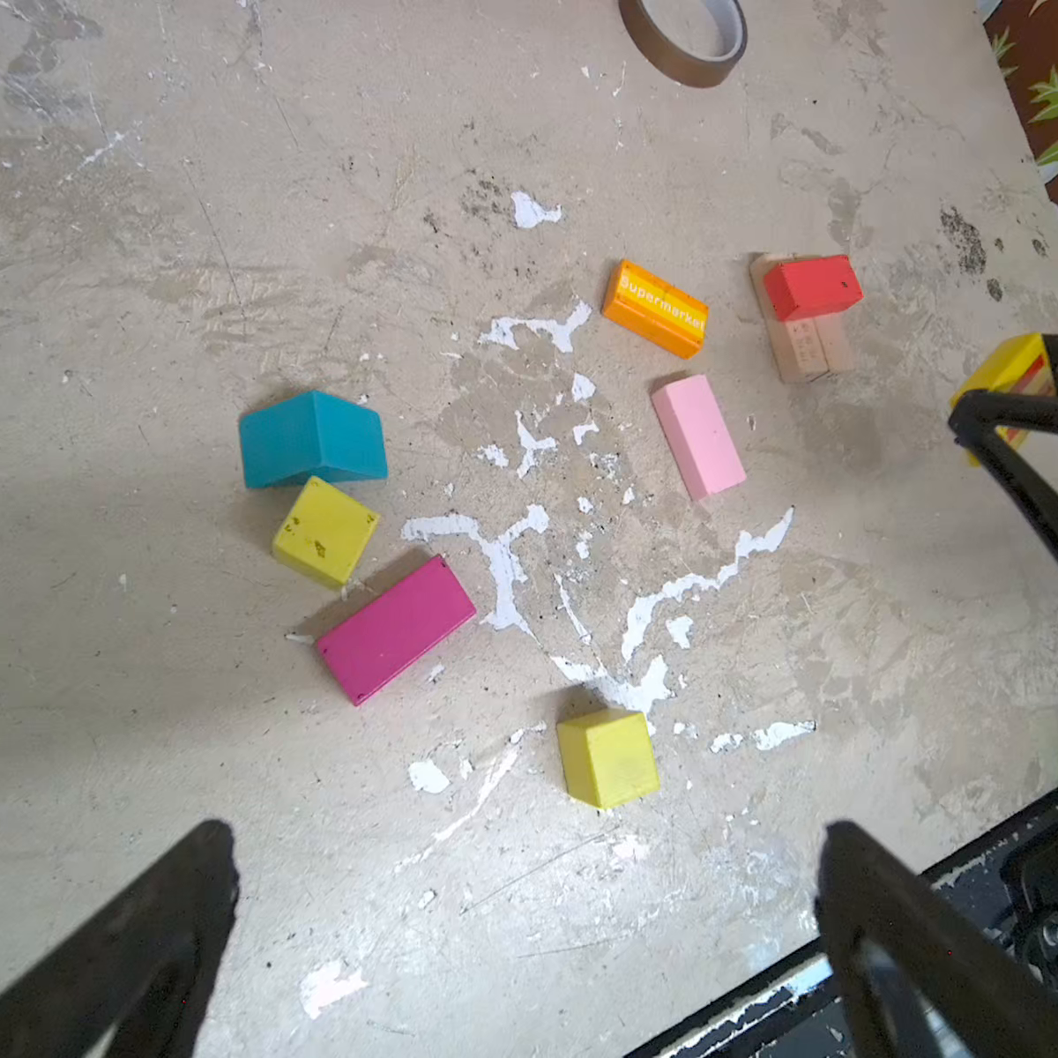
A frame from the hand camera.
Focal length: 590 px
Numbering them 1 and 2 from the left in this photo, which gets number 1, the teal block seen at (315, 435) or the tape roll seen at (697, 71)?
the teal block

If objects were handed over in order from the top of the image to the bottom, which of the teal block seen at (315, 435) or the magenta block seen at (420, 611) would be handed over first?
the teal block

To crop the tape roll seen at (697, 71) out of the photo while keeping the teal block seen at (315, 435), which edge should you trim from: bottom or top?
top

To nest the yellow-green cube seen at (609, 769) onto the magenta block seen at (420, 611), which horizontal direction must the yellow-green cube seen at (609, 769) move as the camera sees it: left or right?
left

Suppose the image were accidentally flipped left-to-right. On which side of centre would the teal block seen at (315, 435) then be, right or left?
right

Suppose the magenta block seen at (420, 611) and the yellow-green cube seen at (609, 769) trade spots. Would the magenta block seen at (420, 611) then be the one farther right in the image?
yes

